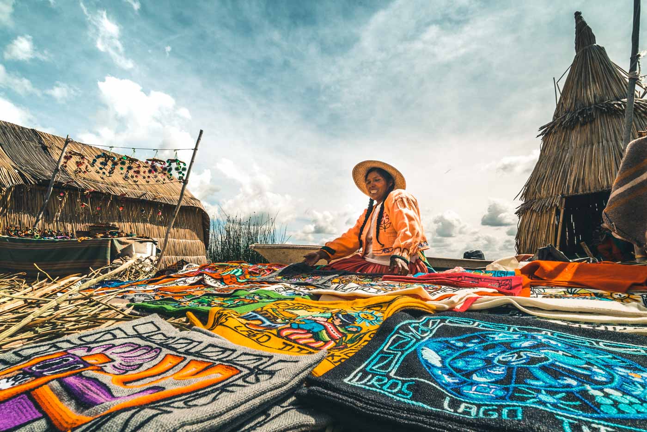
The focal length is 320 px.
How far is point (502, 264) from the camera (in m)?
3.639
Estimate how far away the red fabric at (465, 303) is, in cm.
156.3
